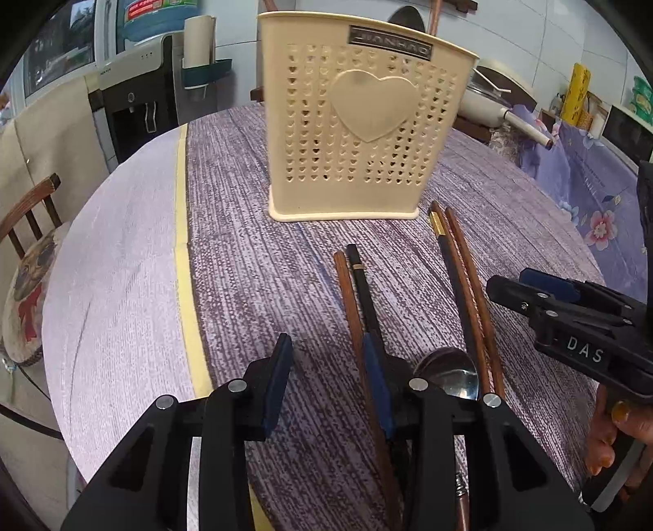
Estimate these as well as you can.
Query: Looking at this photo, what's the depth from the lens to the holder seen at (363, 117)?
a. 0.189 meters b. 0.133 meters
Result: b
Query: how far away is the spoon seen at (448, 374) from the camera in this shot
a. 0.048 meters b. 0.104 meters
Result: b
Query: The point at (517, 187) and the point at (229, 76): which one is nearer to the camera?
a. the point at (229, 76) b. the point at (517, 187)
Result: b
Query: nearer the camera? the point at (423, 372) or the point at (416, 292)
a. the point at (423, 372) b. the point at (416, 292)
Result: a
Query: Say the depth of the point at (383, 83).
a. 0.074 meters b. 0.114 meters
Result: b
